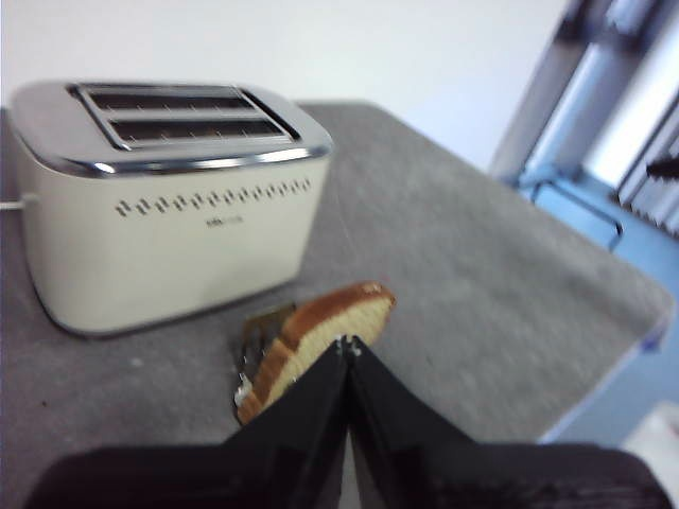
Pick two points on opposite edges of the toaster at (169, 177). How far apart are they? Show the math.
True size ≈ 22.0 cm
Edge pixels: (167, 319), (171, 84)
Size in pixels = √((171 - 167)² + (319 - 84)²) = 235 px
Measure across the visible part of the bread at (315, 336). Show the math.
True size ≈ 12.1 cm
Edge pixels: (254, 376), (389, 291)
Size in pixels = √((389 - 254)² + (376 - 291)²) = 160 px
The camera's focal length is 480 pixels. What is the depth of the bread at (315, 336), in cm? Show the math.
Depth = focal length · true size / size in pixels = 480 · 12.1 / 160 = 36.3 cm
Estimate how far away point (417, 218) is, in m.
0.77
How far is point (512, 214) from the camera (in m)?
0.88
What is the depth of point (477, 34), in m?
1.37
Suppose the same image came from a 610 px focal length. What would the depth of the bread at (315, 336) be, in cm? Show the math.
Depth = focal length · true size / size in pixels = 610 · 12.1 / 160 = 46.1 cm
